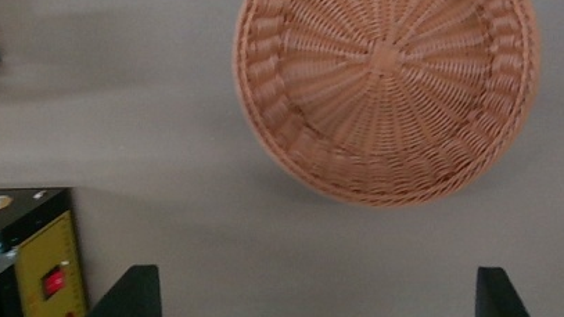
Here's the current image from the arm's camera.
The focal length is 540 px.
To be level with the basket near 388,57, the gripper must still advance 407 mm.
From the wrist cam's viewpoint, getting the tool on the basket near 388,57 means going up.
Measured against the claw, the basket near 388,57 lies right.
